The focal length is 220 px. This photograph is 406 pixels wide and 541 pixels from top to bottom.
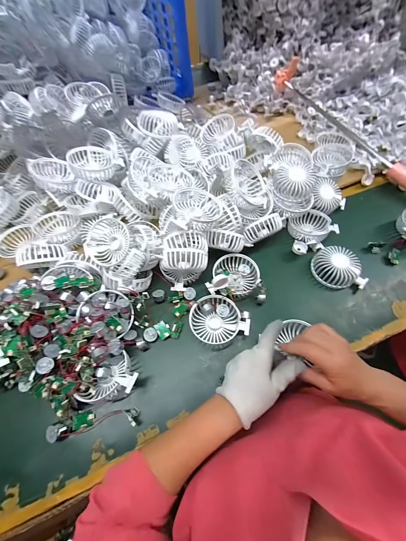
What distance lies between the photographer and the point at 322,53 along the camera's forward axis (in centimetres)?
75.5

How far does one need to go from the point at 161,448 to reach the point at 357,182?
0.708 m

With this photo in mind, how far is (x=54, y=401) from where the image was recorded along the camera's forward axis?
1.086 feet

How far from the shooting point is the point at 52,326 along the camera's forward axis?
36.0cm

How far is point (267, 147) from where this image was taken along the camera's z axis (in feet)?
1.865

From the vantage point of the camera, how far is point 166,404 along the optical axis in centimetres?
36.4

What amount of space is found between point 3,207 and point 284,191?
0.590m

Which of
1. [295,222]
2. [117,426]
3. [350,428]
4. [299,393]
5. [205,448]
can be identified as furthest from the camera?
[295,222]

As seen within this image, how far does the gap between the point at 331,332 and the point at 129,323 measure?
1.060 ft

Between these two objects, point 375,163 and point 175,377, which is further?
point 375,163

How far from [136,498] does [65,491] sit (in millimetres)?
154

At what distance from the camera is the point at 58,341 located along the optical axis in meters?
0.362

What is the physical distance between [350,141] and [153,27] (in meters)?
0.876

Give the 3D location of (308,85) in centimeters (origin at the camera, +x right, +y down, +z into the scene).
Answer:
(36.2, -63.8, 76.8)

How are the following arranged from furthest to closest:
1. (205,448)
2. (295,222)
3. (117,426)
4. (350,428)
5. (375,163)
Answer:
1. (375,163)
2. (295,222)
3. (117,426)
4. (205,448)
5. (350,428)

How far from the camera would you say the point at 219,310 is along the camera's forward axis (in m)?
0.412

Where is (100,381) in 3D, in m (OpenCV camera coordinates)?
(-0.166, 0.178, 0.360)

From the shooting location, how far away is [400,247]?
1.530 ft

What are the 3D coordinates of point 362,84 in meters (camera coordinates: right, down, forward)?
(0.504, -0.588, 0.705)

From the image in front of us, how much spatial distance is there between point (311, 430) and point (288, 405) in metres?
0.119

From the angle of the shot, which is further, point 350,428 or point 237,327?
point 237,327

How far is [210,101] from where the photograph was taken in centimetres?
78.3

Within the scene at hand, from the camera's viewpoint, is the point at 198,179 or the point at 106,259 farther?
the point at 198,179
